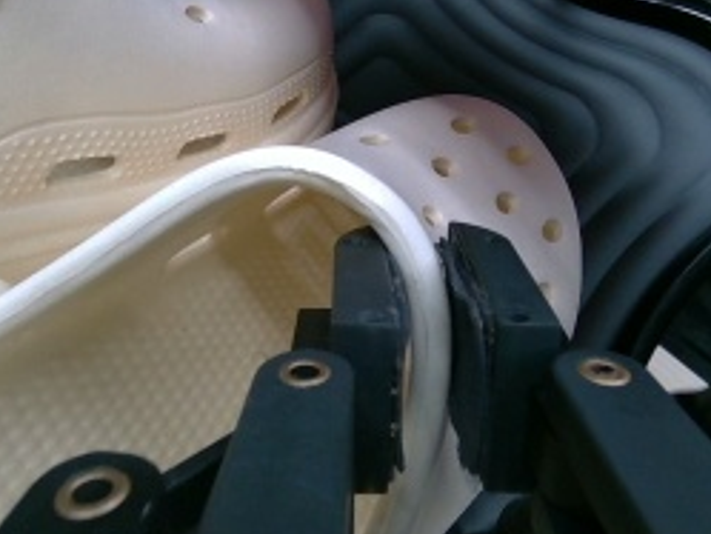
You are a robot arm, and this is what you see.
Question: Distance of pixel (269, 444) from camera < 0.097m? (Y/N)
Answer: Y

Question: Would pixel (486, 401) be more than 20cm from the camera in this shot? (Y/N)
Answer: N

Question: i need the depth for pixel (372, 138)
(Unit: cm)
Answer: 15.5cm

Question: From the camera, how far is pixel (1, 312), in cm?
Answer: 9.6cm

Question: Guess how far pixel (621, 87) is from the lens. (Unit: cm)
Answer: 28.1cm

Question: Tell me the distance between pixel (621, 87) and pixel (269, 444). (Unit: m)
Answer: 0.273m

